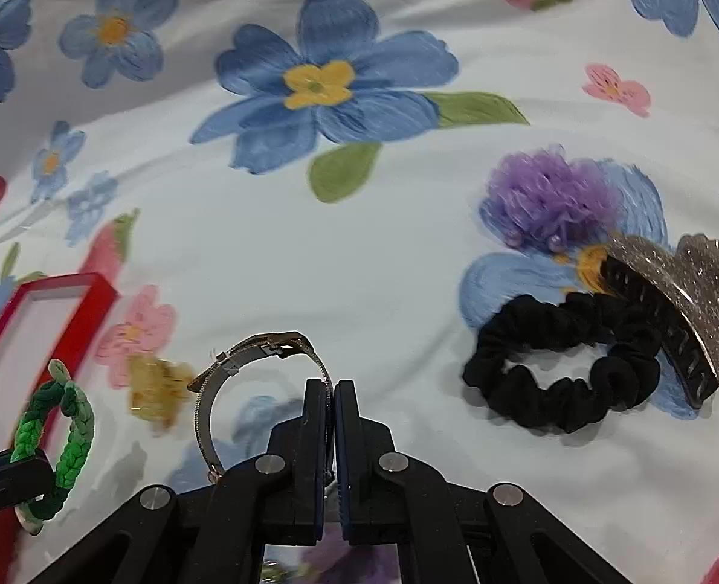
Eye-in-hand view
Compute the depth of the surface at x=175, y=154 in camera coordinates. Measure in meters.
around 0.344 m
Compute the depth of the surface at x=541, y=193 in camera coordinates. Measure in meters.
around 0.181 m
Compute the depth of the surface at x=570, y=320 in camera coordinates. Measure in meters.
around 0.136 m
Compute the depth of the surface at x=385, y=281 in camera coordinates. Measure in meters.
around 0.198 m
